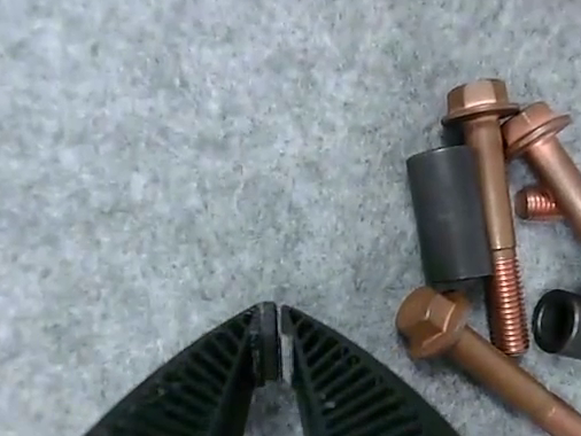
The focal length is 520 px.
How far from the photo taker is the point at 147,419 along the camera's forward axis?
0.303 feet

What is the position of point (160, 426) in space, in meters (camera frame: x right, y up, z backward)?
(-0.023, -0.036, -0.091)

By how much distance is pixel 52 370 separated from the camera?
11.6cm

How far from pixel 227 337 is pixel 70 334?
3.6 centimetres

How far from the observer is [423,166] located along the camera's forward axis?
129 mm

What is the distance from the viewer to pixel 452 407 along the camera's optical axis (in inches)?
5.20

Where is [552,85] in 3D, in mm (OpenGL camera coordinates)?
(74, 37, -148)

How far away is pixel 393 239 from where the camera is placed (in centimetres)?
13.4

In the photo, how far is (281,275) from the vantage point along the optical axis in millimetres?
129

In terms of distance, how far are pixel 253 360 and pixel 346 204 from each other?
0.149 feet

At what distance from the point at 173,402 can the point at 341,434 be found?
0.032 m

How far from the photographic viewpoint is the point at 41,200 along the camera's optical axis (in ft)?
0.392

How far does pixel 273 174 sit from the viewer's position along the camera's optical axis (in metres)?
0.130

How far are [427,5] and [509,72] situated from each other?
0.029m

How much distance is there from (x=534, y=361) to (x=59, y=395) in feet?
0.389

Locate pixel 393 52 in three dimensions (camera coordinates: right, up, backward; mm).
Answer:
(27, 44, -140)

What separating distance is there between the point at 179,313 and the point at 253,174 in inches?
1.49

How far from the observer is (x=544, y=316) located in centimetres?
13.6

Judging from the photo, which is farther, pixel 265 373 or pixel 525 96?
pixel 525 96
